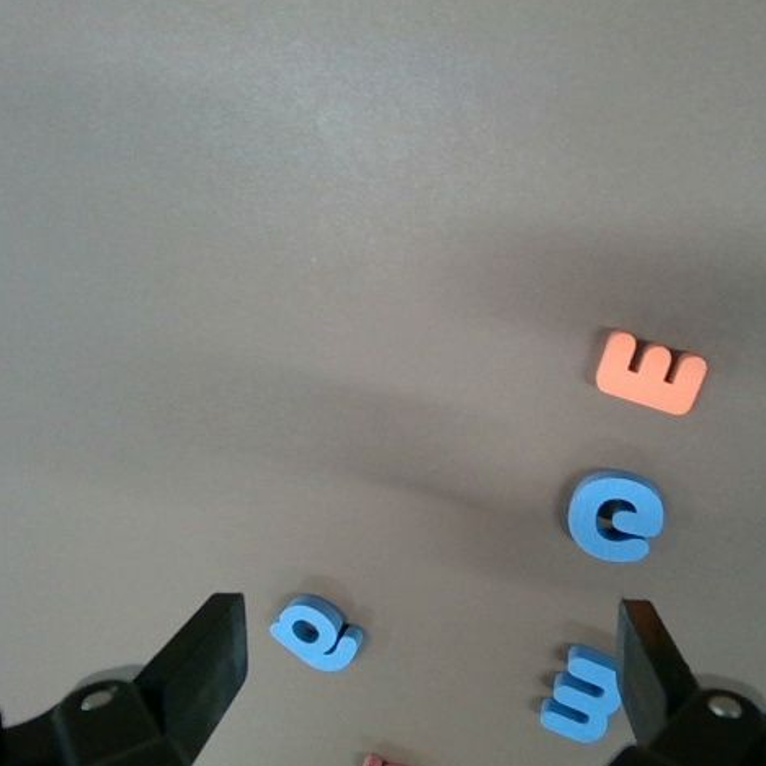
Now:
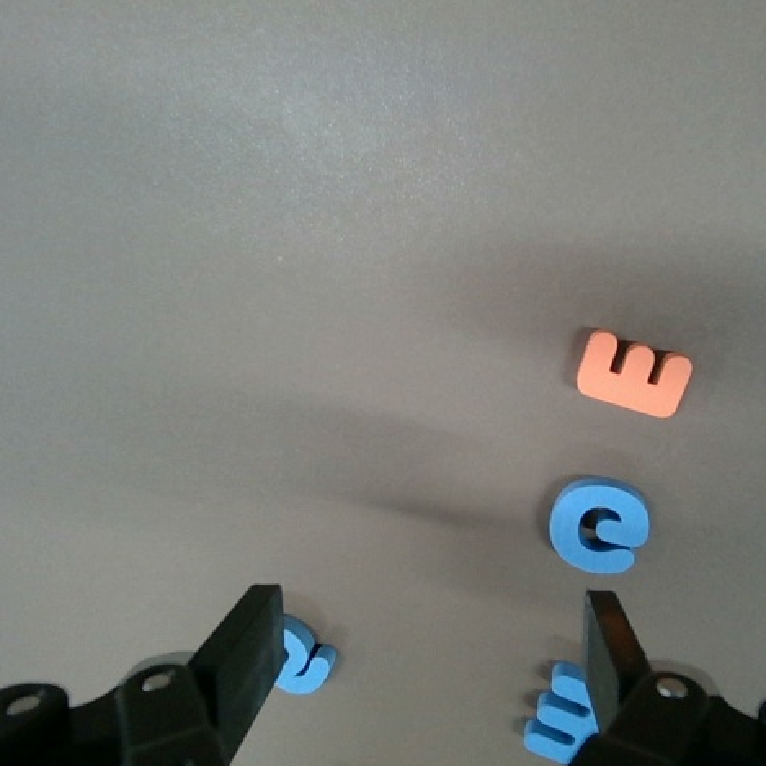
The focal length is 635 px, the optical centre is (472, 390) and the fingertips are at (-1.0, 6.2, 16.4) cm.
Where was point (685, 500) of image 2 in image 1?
[698, 493]
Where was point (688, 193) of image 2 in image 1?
[706, 200]
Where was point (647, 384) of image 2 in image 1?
[664, 383]
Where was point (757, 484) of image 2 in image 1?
out of view
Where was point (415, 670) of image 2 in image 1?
[438, 650]
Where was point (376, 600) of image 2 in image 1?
[400, 583]
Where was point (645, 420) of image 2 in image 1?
[661, 417]
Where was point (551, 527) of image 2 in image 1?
[569, 516]
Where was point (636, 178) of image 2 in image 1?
[656, 186]
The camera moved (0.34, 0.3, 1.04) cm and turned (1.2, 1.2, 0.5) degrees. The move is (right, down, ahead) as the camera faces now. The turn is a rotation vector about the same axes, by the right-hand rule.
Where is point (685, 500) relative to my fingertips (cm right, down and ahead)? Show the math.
In image 1: (698, 493)
Lens distortion: small
Corrected for the turn = (698, 493) rotated by (-1.2, -1.2, -0.5) degrees = (685, 504)
Disparity in y = 504 − 500 = 4 px, too small to triangulate
Depth ≈ 20.9 cm
Right of the camera = (x − centre x) × depth / focal length = (685 − 472) × 20.9 / 635 = 7.0 cm
Down from the camera = (y − centre y) × depth / focal length = (500 − 390) × 20.9 / 635 = 3.6 cm
From the fingertips = (right, down, depth) − fingertips = (7.0, 3.6, 20.9) − (-1.0, 6.2, 16.4) = (8.0, -2.6, 4.5) cm
Is that point where the fingertips would close? no
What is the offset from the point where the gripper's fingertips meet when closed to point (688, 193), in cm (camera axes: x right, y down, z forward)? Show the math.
In image 1: (706, 200)
Lens distortion: small
Corrected for the turn = (706, 200) rotated by (-1.2, -1.2, -0.5) degrees = (688, 214)
Disparity in y = 214 − 193 = 21 px
Pixels from centre = 214 − 390 = -176 px
Depth = (focal length × move down − pixels from centre × move ahead) / disparity = (635 × 0.3 − (-176) × 1.04) / 21 = (190.5 − (-183.04)) / 21 = 373.54 / 21 = 17.8 cm
Right of the camera = (x − centre x) × depth / focal length = (688 − 472) × 17.8 / 635 = 6.1 cm
Down from the camera = (y − centre y) × depth / focal length = (193 − 390) × 17.8 / 635 = -5.5 cm
From the fingertips = (right, down, depth) − fingertips = (6.1, -5.5, 17.8) − (-1.0, 6.2, 16.4) = (7.1, -11.7, 1.4) cm
Is that point where the fingertips would close? no
